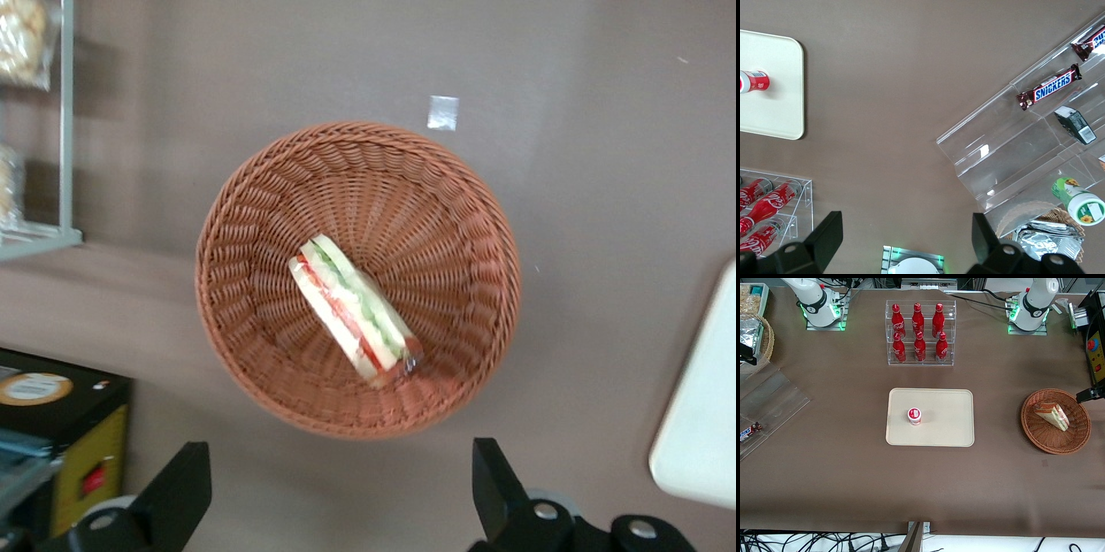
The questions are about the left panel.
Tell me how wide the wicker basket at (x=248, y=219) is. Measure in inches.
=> 11.6 in
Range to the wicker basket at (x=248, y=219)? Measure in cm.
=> 42.2 cm
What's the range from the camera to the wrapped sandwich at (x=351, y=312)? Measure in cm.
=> 37.5 cm
